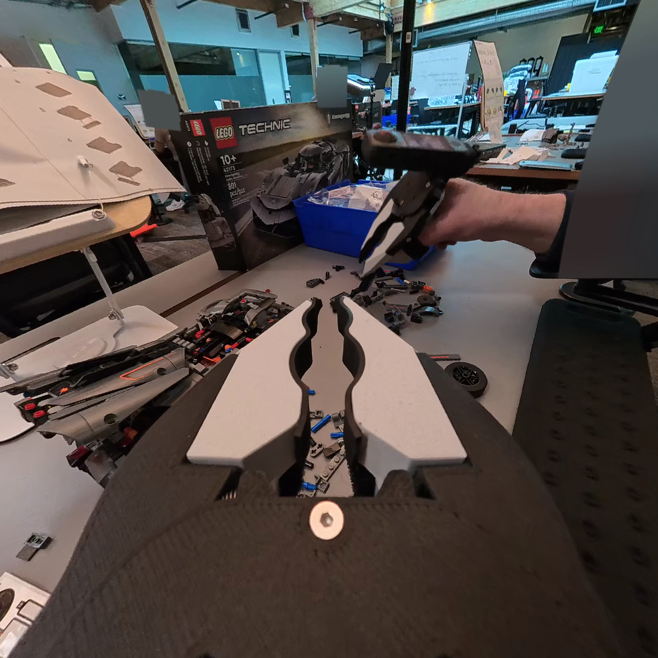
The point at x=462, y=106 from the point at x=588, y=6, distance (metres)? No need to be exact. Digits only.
2.6
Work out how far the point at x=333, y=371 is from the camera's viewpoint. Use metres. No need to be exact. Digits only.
0.3
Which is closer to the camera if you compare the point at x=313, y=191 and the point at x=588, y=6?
point at x=313, y=191
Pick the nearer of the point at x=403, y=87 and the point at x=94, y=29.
point at x=403, y=87
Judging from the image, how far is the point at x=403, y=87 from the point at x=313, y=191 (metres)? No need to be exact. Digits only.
1.1
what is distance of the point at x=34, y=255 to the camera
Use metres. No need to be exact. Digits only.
0.3
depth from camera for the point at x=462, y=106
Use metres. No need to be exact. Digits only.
4.5
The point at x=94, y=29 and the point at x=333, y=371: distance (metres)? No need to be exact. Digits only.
7.8
